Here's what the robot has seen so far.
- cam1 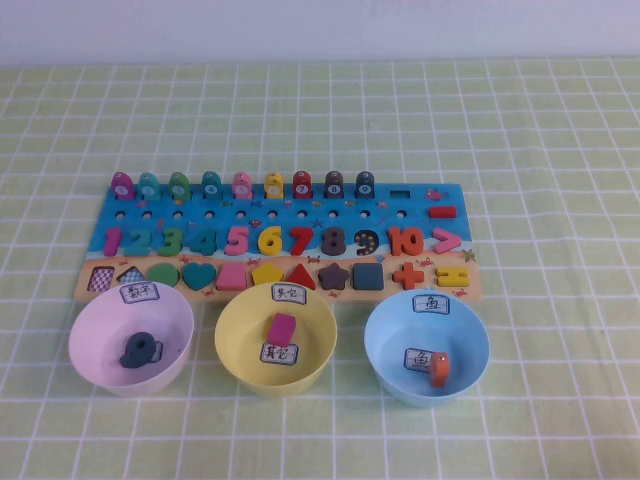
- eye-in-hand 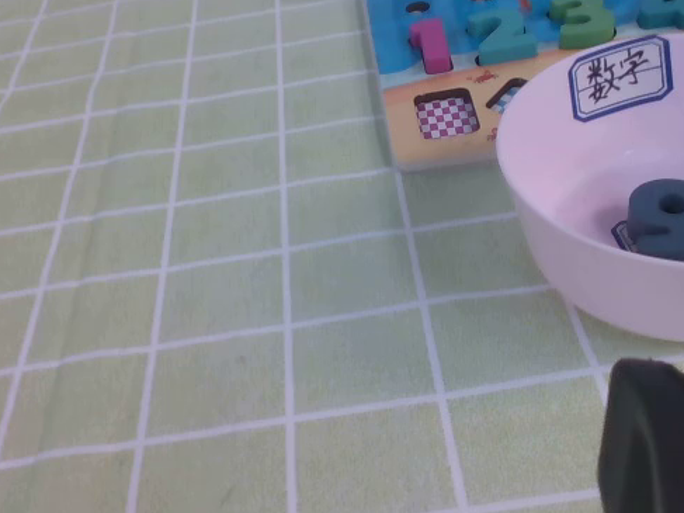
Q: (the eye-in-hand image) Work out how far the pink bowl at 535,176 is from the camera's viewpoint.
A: The camera is 30.0 centimetres from the pink bowl at 535,176.
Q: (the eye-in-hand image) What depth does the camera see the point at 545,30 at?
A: 39.8 centimetres from the camera.
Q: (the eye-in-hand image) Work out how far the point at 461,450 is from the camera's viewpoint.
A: Somewhere near 25.0 centimetres.
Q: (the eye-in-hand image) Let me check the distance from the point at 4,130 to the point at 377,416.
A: It comes to 26.4 centimetres.
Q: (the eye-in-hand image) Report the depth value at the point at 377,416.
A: Maybe 26.3 centimetres.
